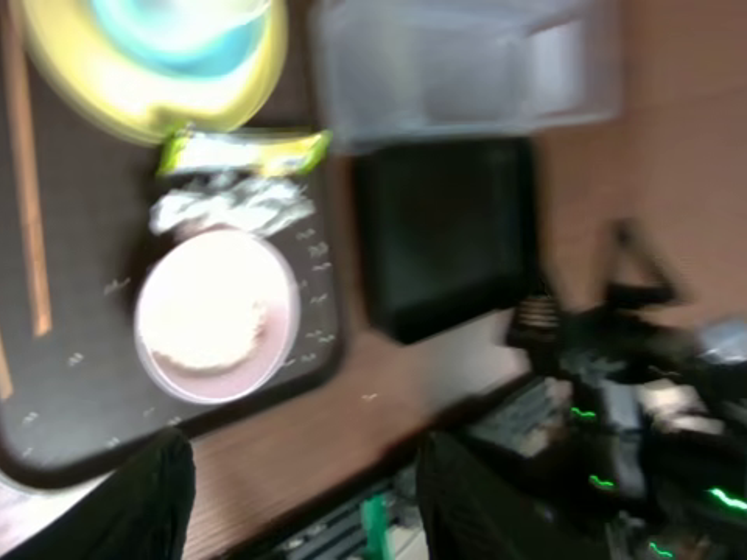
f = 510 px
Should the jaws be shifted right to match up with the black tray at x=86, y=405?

No.

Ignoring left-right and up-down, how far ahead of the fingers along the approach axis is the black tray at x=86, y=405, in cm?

20.5 centimeters.

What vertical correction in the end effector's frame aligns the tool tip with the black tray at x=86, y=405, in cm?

16.0 centimeters down.

